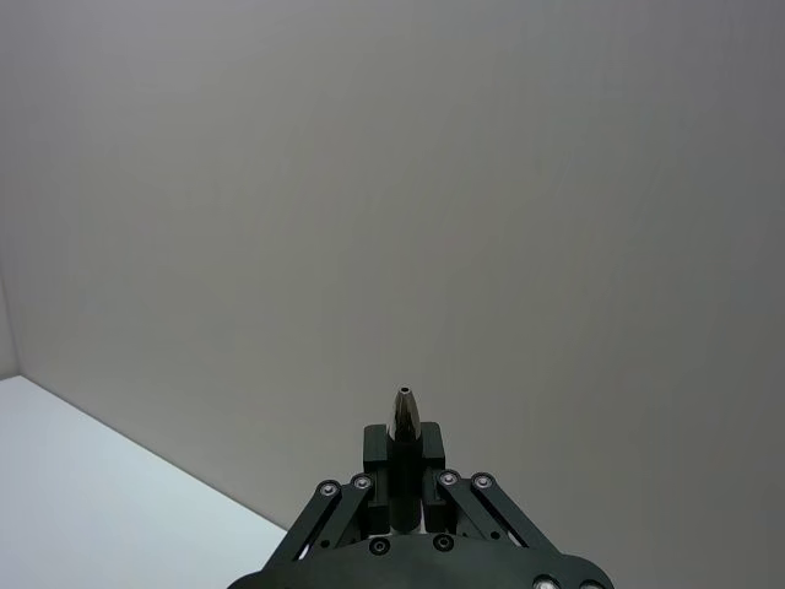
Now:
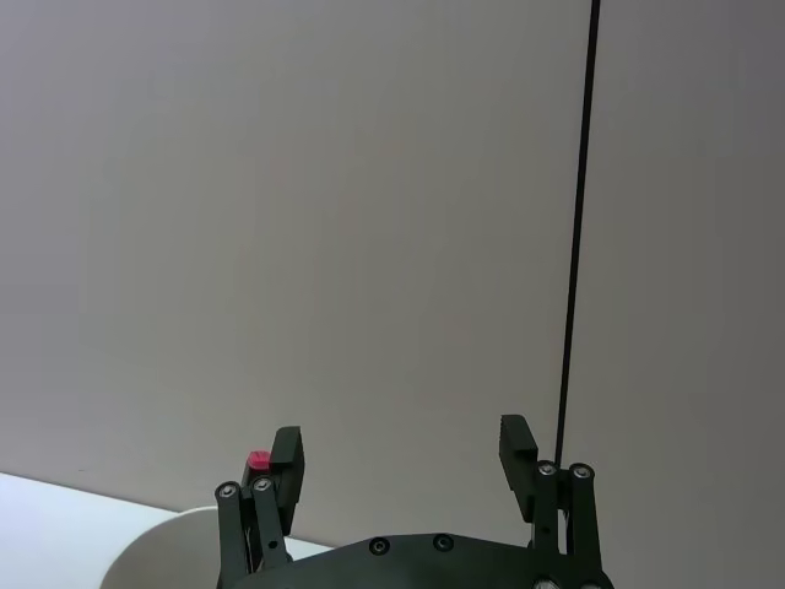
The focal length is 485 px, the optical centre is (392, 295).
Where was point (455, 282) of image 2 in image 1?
[739, 417]
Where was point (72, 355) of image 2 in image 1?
[259, 385]
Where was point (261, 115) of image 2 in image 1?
[515, 188]
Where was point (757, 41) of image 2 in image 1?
out of view
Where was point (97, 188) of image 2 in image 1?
[316, 235]
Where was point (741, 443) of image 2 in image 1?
out of view
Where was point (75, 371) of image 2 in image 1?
[258, 400]
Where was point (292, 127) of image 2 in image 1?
[552, 204]
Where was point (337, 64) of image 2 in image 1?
[627, 142]
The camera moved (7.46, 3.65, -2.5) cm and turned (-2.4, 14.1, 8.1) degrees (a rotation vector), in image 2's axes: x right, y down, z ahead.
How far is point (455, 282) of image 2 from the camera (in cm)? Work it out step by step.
Match in image 1: (739, 417)
Lens distortion: small
With the camera's turn undone = (739, 417) rotated by (2.4, -14.1, -8.1) degrees = (591, 346)
Shift in x = 591 - 455 = 136 px
Pixels from centre = 591 - 392 = 199 px
Depth = (focal length × move right - pixels from centre × move ahead) / shift = (485 × 7.46 - 199 × (-2.5)) / 136 = (3618.1 - (-497.5)) / 136 = 4115.6 / 136 = 30.3 cm
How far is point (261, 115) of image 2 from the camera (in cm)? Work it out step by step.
Match in image 1: (515, 188)
Lens distortion: small
With the camera's turn undone = (515, 188) rotated by (2.4, -14.1, -8.1) degrees = (377, 162)
Shift in x = 377 - 261 = 116 px
Pixels from centre = 377 - 392 = -15 px
Depth = (focal length × move right - pixels from centre × move ahead) / shift = (485 × 7.46 - (-15) × (-2.5)) / 116 = (3618.1 - 37.5) / 116 = 3580.6 / 116 = 30.9 cm
